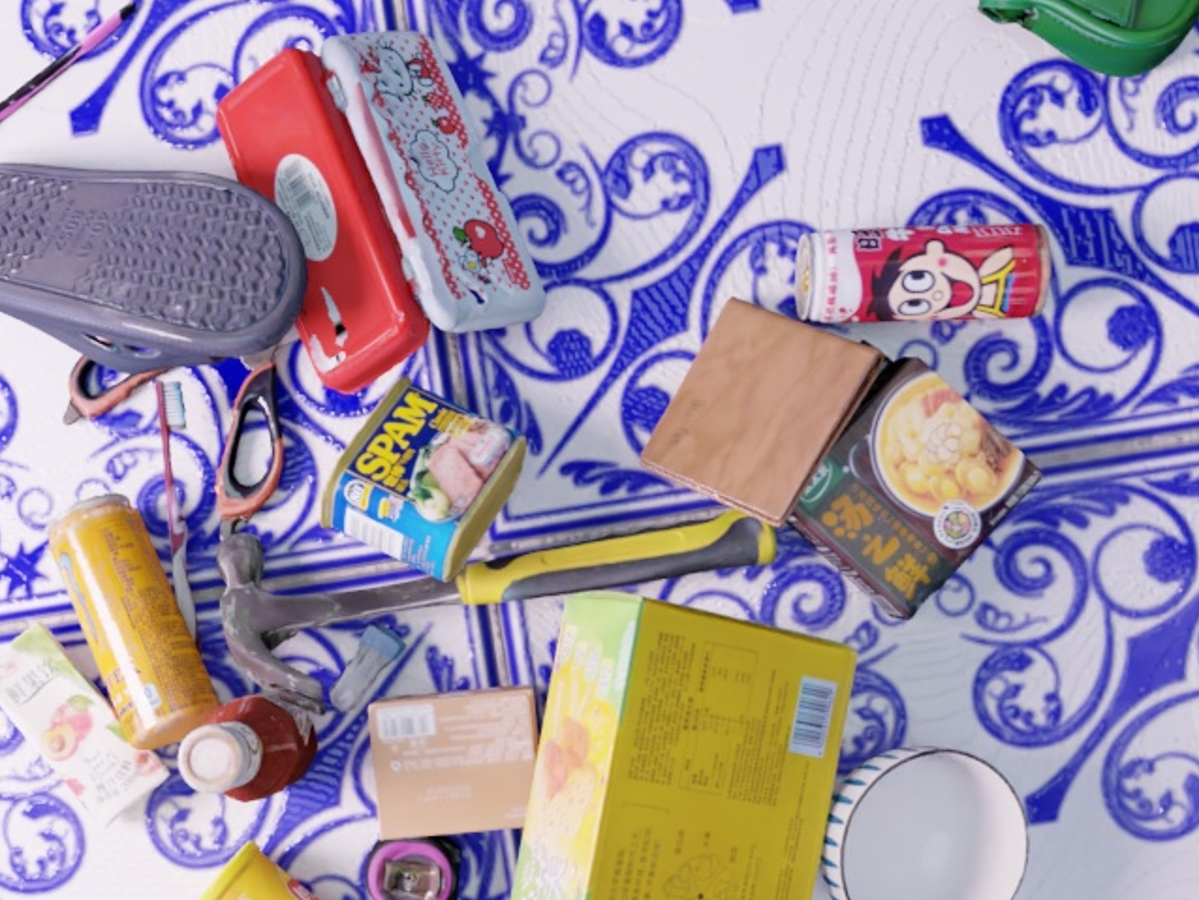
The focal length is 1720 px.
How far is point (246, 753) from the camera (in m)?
0.92
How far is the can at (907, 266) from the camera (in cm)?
98.7
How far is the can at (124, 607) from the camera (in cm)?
101.7
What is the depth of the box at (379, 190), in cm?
99.5
